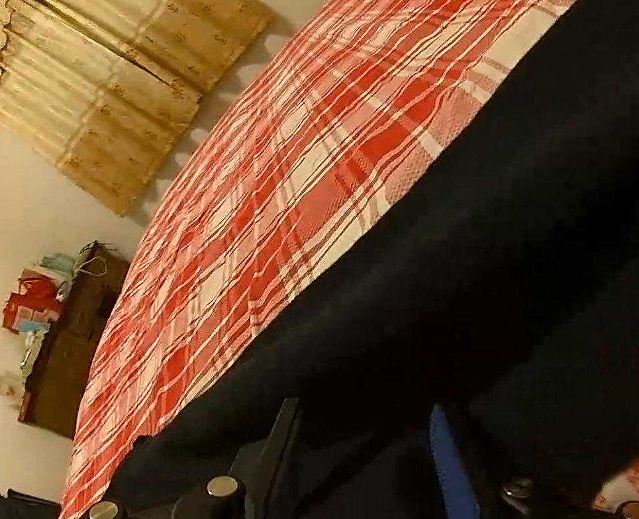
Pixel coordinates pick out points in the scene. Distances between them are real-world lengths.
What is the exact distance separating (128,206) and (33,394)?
128.8cm

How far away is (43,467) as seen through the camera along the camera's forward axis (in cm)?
165.1

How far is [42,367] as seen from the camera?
167.9cm

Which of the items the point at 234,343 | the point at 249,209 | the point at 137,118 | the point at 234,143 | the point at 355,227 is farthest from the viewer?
the point at 137,118

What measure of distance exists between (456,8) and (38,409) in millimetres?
2422

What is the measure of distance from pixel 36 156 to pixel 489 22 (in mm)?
2852

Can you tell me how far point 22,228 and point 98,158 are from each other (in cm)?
88.1

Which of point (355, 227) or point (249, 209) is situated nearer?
point (355, 227)

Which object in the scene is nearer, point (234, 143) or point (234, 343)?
point (234, 343)

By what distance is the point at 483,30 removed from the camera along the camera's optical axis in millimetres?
247

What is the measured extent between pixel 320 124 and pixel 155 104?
6.955ft

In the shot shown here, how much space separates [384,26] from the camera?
1.539ft

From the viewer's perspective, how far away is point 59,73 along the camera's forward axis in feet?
6.313

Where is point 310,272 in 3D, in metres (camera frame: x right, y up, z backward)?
(-0.006, -0.008, -0.261)

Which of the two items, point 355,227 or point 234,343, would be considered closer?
point 355,227

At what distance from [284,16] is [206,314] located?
2.172 m

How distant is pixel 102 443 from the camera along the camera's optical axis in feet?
1.699

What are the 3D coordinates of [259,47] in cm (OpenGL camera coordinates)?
(-36.6, 121.8, -210.0)

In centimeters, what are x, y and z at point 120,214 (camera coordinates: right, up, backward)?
(-131.0, 32.4, -244.6)

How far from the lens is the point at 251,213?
431mm

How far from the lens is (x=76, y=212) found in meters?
2.432

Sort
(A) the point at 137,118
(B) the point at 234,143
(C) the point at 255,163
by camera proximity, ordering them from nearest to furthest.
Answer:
(C) the point at 255,163, (B) the point at 234,143, (A) the point at 137,118

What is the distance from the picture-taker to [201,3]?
187.9cm
